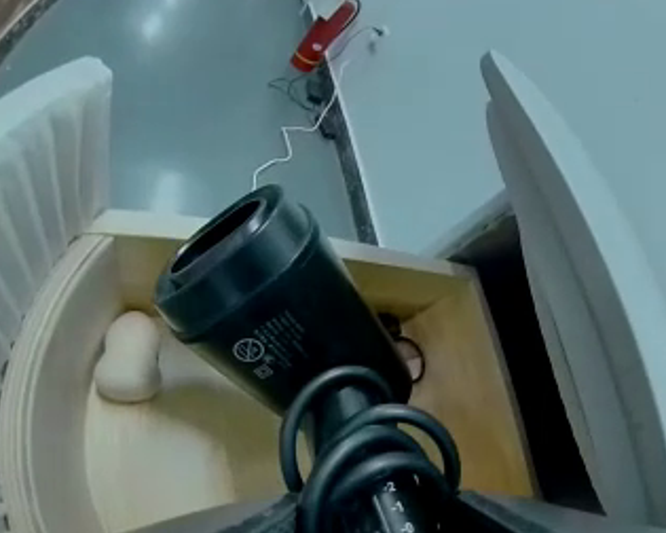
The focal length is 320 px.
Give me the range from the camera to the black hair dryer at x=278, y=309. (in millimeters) 100 millimeters.
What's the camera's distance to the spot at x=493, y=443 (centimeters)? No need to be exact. 22 centimeters.
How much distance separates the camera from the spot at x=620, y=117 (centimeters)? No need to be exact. 48 centimeters.
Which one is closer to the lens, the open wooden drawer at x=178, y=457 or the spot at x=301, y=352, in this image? The spot at x=301, y=352.
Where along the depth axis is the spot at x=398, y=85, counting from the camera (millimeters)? 1099 millimeters.
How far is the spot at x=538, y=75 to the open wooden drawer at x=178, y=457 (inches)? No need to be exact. 38 inches.
